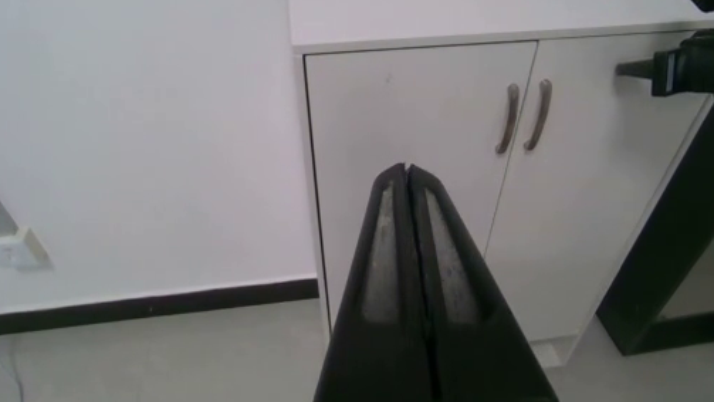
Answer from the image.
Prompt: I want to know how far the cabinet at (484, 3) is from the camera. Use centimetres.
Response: 60.7 cm.

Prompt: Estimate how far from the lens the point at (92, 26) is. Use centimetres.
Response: 78.5 cm.

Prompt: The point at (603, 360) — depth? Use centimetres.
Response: 120.1 cm.

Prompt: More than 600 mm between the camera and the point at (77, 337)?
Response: Yes.

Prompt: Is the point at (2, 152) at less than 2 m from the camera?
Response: Yes.

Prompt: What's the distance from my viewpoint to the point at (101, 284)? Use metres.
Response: 1.193 m.

